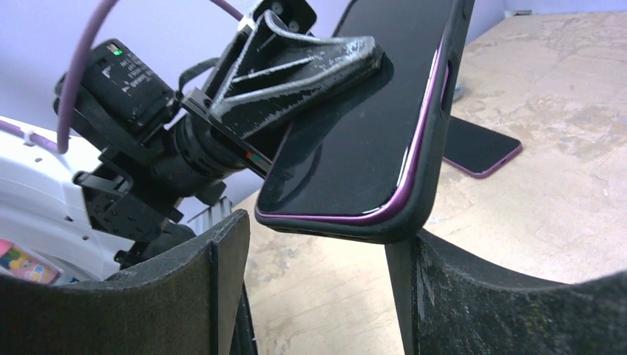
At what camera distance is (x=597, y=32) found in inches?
18.70

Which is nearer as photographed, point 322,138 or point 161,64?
point 322,138

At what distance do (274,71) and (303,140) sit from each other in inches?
1.80

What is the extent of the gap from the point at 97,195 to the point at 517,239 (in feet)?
1.210

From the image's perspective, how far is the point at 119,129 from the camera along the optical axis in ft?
0.699

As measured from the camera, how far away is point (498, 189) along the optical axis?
0.355 meters

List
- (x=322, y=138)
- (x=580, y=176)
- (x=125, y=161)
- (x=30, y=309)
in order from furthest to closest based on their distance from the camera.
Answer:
(x=580, y=176), (x=125, y=161), (x=322, y=138), (x=30, y=309)

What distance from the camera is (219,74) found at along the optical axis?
0.182 m

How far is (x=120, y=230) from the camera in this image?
10.54 inches

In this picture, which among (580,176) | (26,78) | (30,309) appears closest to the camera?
(30,309)

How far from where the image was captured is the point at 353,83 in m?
0.130

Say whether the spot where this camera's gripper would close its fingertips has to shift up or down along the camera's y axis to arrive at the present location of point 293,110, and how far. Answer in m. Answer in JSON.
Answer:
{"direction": "up", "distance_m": 0.048}

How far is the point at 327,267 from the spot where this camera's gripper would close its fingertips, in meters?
0.264

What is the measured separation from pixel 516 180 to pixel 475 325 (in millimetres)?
346

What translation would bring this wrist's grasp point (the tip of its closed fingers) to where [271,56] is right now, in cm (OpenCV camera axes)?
(-2.7, -9.0, 3.9)

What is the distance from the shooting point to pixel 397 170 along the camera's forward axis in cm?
9.0

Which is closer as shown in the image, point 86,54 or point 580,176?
point 86,54

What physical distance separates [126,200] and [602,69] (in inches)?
22.24

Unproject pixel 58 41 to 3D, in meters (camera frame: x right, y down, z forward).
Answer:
(-0.390, -0.212, 0.474)

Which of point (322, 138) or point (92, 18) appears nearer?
point (322, 138)

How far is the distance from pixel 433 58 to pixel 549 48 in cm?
54.4

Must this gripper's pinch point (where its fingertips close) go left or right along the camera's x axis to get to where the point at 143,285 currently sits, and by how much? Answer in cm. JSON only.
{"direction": "left", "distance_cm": 3.2}

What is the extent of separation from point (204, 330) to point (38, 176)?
0.255 meters

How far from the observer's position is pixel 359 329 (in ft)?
1.038

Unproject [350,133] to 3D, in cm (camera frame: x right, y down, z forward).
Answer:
(1.1, -1.8, 11.4)

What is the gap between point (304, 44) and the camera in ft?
0.537

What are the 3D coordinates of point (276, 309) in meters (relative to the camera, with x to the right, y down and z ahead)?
(-0.052, 0.153, 0.389)
